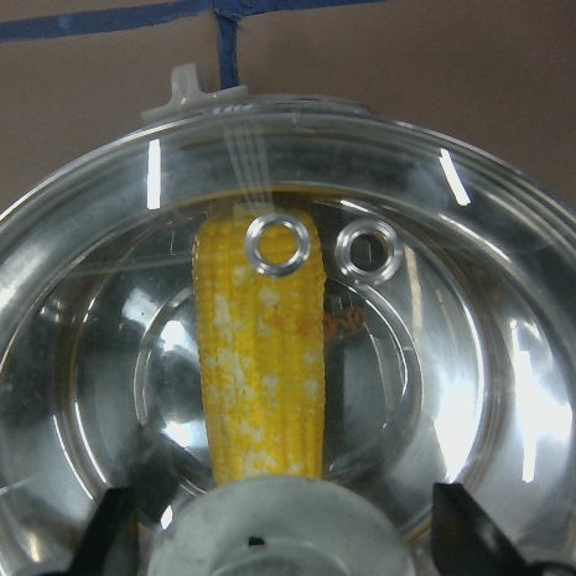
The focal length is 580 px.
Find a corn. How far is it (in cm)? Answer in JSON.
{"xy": [259, 321], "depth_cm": 20.5}
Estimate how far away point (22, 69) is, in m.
0.282
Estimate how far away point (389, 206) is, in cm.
17.4
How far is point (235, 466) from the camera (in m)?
0.227
